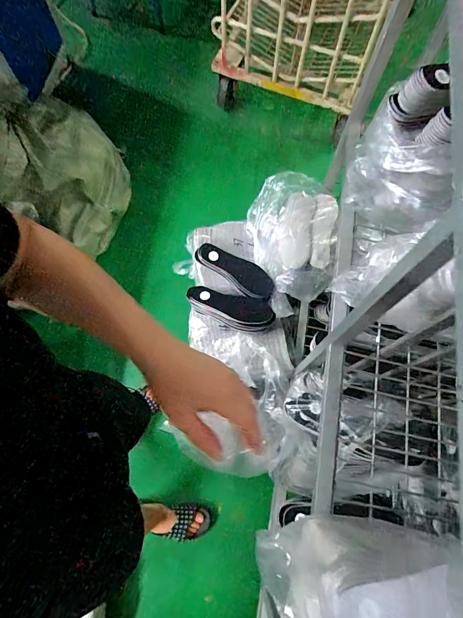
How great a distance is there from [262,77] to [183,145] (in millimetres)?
525

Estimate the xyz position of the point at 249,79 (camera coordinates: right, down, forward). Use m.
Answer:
(0.068, -0.852, 1.354)

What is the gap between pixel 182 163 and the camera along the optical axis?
1.777 meters

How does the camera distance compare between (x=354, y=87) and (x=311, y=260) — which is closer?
(x=311, y=260)

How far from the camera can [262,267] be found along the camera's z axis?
1060 millimetres

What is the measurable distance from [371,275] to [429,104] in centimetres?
29.6

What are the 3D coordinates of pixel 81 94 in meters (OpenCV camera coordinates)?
(-0.677, -0.967, 1.638)

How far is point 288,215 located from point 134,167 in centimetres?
121.3

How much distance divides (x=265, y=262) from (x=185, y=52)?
1037mm

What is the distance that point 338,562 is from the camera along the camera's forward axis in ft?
1.556

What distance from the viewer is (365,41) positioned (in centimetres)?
113.1

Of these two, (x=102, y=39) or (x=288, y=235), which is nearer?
(x=288, y=235)

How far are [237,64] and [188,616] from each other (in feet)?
5.932

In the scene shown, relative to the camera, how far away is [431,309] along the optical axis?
19.46 inches

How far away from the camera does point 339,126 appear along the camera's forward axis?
1.433 metres

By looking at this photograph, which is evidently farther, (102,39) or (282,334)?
(102,39)

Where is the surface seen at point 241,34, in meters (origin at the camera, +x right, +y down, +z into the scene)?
(0.036, -0.947, 1.256)

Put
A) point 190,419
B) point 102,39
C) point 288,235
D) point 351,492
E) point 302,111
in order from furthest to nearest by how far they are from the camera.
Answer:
point 102,39 > point 302,111 > point 288,235 > point 351,492 > point 190,419

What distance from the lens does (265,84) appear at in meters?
1.342

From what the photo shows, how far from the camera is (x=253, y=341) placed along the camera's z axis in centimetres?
96.6

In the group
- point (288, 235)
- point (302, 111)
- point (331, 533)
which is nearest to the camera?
point (331, 533)

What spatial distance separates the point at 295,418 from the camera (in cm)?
78.9

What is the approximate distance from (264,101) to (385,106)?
3.213ft
